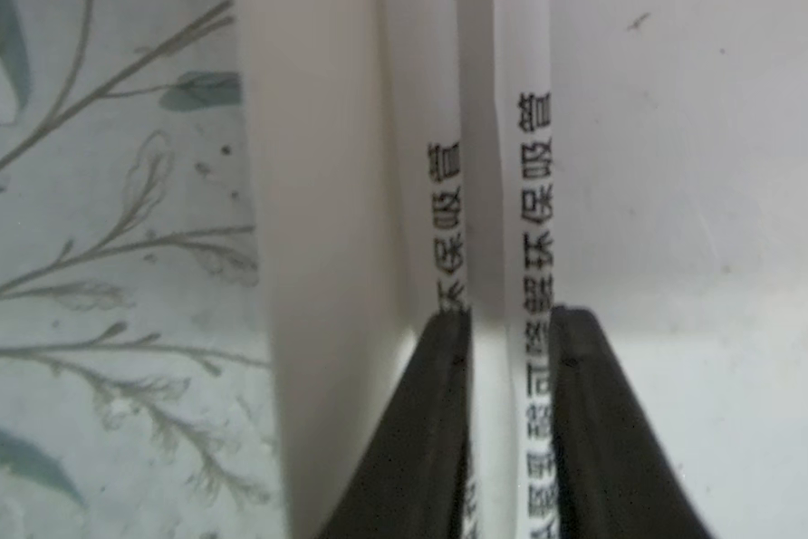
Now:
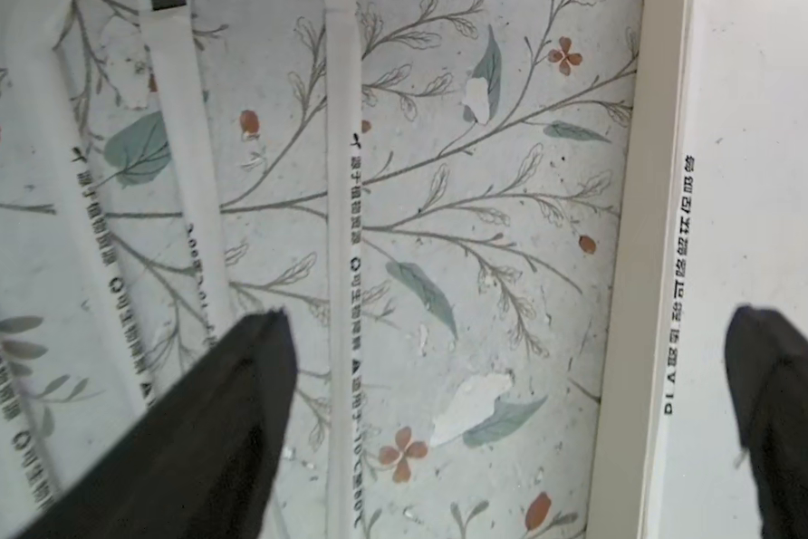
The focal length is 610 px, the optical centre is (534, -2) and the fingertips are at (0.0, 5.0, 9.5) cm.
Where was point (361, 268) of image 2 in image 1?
out of view
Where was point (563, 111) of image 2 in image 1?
[199, 50]
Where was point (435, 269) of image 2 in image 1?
[0, 407]
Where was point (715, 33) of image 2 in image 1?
out of view
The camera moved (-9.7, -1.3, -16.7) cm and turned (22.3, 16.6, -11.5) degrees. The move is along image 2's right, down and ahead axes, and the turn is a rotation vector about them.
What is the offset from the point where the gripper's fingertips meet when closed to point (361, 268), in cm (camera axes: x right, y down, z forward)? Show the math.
Same point in image 1: out of view, so can't triangulate
Depth by eye ≈ 20.3 cm
Right of the camera ≈ -5.7 cm
Down from the camera ≈ 8.4 cm
From the fingertips = (right, down, depth) − fingertips = (-5.7, 8.4, 20.3) − (0.0, 5.0, 9.5) = (-5.7, 3.4, 10.8) cm
Between the fingers? no
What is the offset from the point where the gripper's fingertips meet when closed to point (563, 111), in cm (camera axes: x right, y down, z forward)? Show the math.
Same point in image 1: (199, 50)
Lens distortion: small
With the camera's turn undone = (199, 50) rotated by (-22.3, -16.6, 11.5) degrees = (-180, 239)
Shift in x = -180 − 563 = -743 px
Pixels from centre = -180 − 534 = -714 px
Depth = (focal length × move right − pixels from centre × move ahead) ÷ shift = (610 × (-9.7) − (-714) × (-16.7)) ÷ (-743) = (-5917 − 11923.8) ÷ (-743) = -17840.8 ÷ (-743) = 24.0 cm
Right of the camera ≈ 1.1 cm
Down from the camera ≈ 4.2 cm
From the fingertips = (right, down, depth) − fingertips = (1.1, 4.2, 24.0) − (0.0, 5.0, 9.5) = (1.1, -0.8, 14.5) cm
Between the fingers? no
